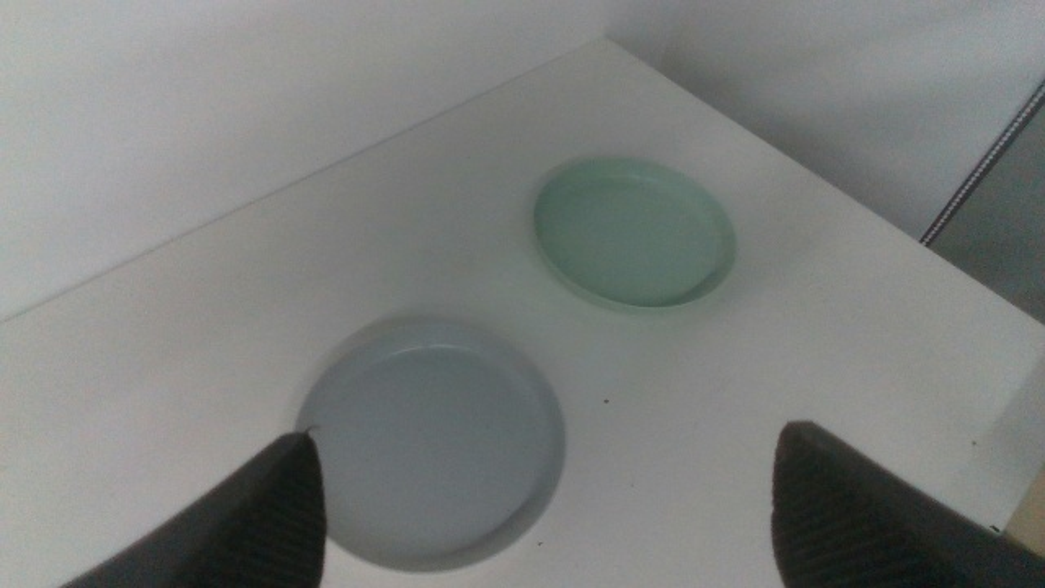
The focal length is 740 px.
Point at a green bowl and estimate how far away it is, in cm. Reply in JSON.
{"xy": [634, 229], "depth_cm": 68.8}
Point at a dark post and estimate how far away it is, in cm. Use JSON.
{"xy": [988, 155], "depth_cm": 77.6}
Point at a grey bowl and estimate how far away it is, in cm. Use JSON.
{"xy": [433, 441], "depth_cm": 52.7}
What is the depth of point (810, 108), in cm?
90.6
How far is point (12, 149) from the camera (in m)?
0.490
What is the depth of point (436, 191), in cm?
70.0
